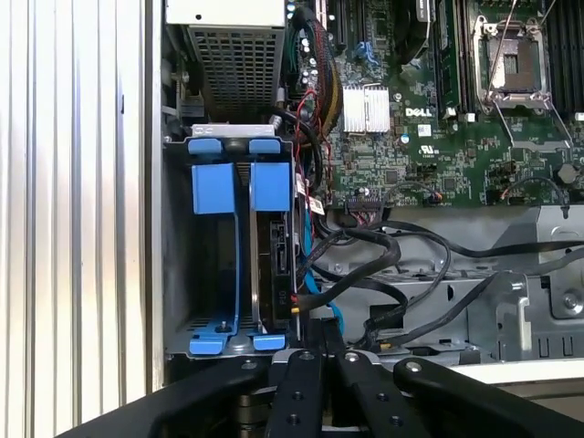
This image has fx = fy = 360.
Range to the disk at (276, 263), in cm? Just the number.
19.6
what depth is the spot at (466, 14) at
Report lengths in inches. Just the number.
14.0
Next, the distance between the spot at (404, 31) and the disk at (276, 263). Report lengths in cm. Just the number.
23.5
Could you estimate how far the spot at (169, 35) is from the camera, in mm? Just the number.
193
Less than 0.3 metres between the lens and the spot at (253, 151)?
yes
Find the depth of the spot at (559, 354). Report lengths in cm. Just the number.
26.2
